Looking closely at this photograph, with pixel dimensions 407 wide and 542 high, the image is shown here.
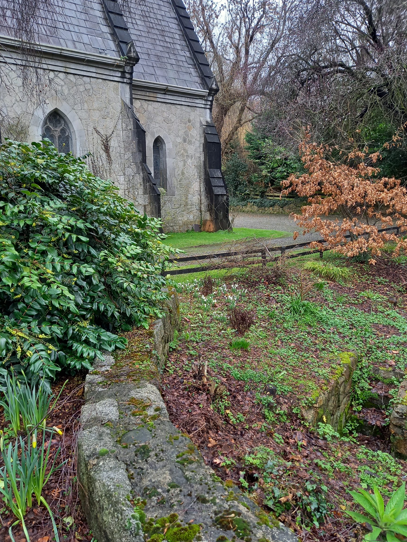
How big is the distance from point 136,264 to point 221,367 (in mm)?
1645

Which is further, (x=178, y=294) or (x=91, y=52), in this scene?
(x=91, y=52)

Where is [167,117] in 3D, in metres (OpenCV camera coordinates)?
(-1.33, -5.72, 14.52)

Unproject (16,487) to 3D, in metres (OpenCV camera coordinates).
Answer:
(-0.94, 1.09, 1.90)

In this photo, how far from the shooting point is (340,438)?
12.8ft

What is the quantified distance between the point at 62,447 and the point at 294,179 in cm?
731

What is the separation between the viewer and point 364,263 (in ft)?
29.4

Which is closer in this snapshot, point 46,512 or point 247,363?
point 46,512

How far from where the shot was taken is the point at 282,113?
12010 mm

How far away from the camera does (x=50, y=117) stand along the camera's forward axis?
37.5 feet

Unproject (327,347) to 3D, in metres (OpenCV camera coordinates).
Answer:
(1.68, 1.04, 5.22)

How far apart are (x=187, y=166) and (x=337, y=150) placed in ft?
18.7

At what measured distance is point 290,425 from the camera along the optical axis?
12.0 feet

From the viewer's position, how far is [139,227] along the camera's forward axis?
456 centimetres

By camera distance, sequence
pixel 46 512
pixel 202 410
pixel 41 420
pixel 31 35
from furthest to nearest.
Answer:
1. pixel 31 35
2. pixel 202 410
3. pixel 41 420
4. pixel 46 512

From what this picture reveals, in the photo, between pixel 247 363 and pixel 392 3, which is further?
pixel 392 3

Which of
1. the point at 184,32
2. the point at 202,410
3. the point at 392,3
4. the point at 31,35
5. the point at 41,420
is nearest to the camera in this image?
the point at 41,420

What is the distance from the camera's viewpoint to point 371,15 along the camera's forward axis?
10.1 metres

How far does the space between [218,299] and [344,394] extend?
2.67 metres

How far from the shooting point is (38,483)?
2.03 meters

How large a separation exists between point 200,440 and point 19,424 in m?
1.32

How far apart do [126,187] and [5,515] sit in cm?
1138

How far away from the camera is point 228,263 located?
7.37 m
